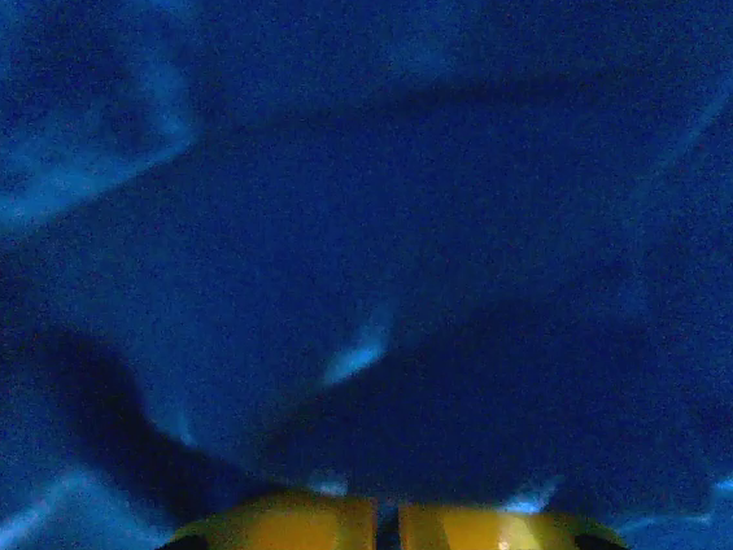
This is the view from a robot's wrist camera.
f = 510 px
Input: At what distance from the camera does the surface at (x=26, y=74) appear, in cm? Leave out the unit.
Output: 6.1
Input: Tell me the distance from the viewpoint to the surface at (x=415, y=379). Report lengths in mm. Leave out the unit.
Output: 80
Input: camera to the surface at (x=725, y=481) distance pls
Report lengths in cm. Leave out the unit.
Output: 8.6
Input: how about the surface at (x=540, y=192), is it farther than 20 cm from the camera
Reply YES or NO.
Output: NO
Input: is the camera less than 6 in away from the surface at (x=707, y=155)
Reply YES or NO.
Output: YES
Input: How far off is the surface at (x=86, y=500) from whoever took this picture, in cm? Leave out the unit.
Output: 8.3
